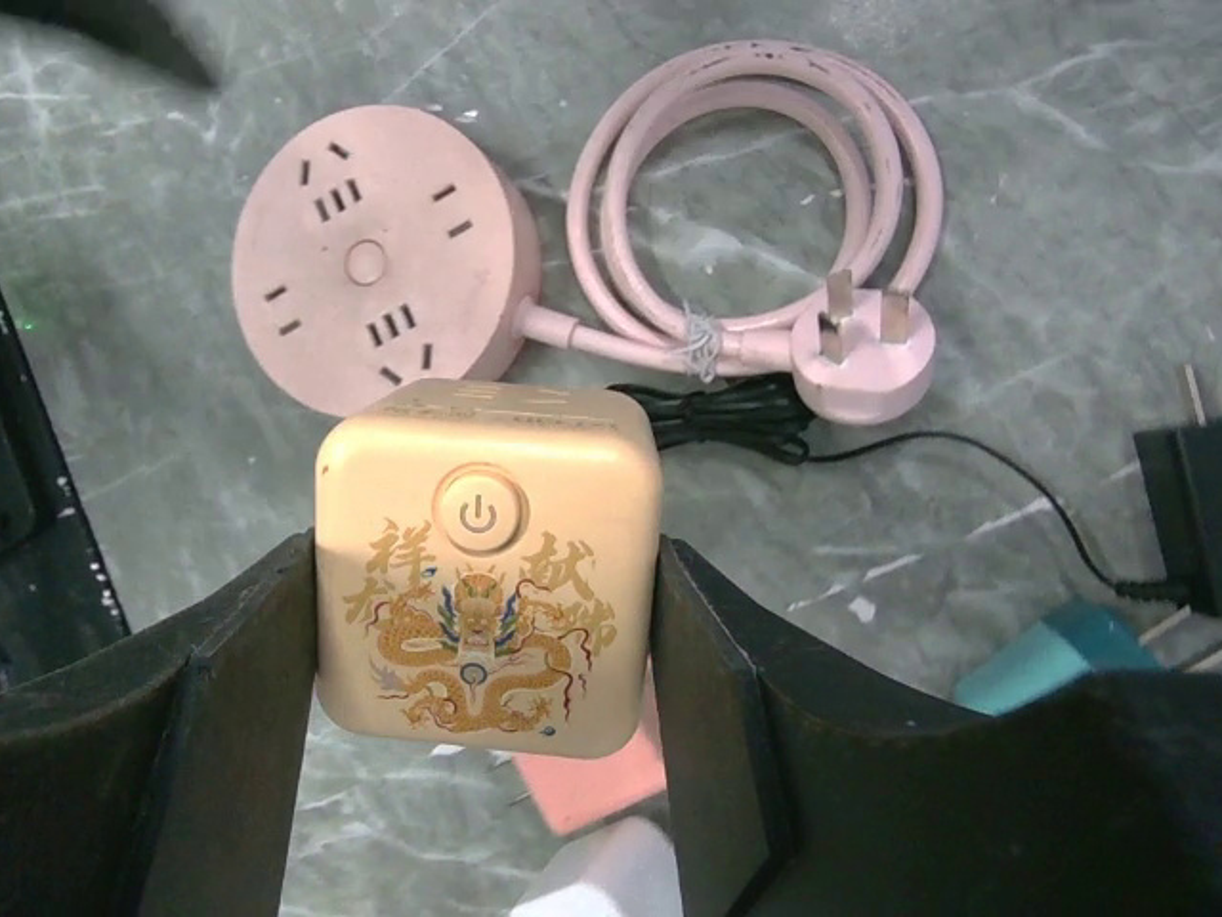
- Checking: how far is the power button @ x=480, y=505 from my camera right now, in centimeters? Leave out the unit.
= 13.0
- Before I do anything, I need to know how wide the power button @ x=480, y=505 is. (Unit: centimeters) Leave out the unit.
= 1.3
